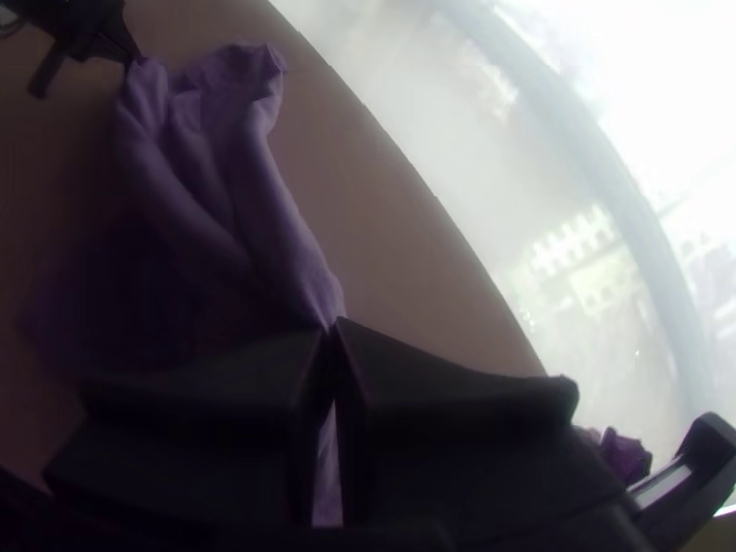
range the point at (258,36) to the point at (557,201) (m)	0.55
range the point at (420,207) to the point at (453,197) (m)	0.18
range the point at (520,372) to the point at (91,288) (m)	0.48
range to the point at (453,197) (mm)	592
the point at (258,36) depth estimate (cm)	45
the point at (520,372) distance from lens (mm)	419
